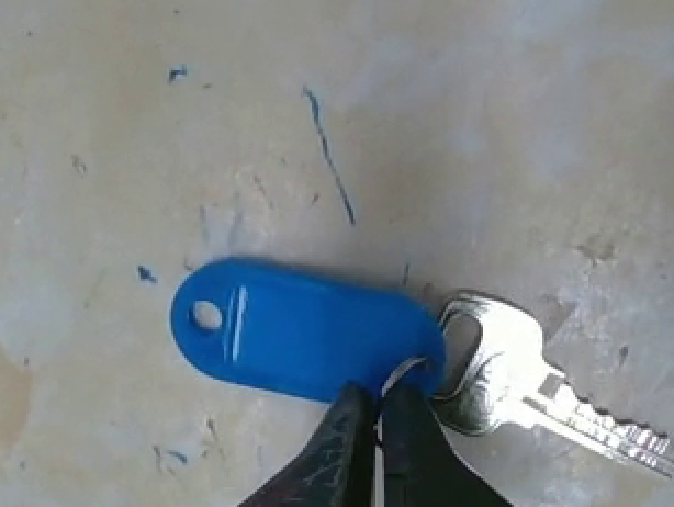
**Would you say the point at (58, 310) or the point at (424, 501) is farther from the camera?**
Of the point at (58, 310) and the point at (424, 501), the one sitting further away is the point at (58, 310).

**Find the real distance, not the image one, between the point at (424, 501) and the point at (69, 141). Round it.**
As the crow flies, the point at (424, 501) to the point at (69, 141) is 4 in.

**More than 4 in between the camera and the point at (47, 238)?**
yep

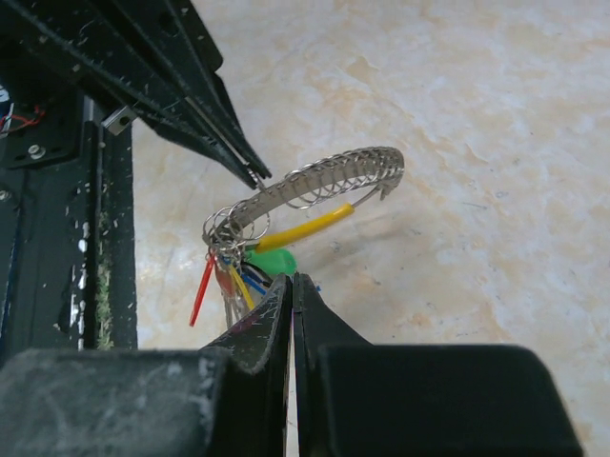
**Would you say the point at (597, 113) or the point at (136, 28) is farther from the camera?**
Of the point at (597, 113) and the point at (136, 28), the one sitting further away is the point at (597, 113).

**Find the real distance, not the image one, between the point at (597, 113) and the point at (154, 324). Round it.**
As the crow flies, the point at (597, 113) to the point at (154, 324) is 17 in.

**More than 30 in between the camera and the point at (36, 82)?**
nope

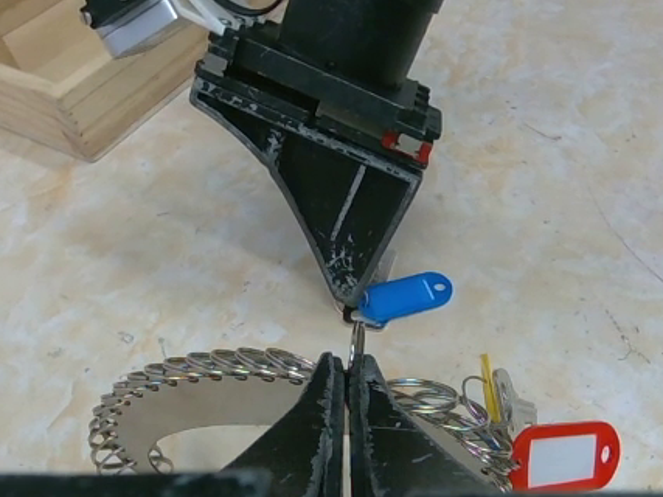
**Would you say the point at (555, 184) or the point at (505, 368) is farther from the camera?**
Of the point at (555, 184) and the point at (505, 368), the one sitting further away is the point at (555, 184).

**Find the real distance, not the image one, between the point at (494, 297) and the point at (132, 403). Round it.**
As the crow flies, the point at (494, 297) to the point at (132, 403) is 7 in.

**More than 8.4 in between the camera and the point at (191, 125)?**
yep

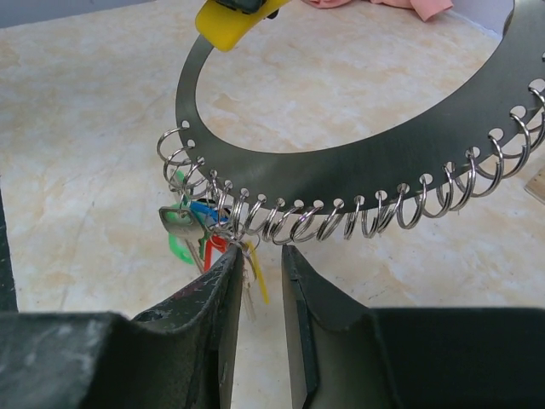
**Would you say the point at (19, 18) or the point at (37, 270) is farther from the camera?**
Of the point at (19, 18) and the point at (37, 270), the one sitting further away is the point at (19, 18).

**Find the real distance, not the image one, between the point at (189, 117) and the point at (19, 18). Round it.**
As the crow flies, the point at (189, 117) to the point at (19, 18) is 24 in.

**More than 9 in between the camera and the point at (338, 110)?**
yep

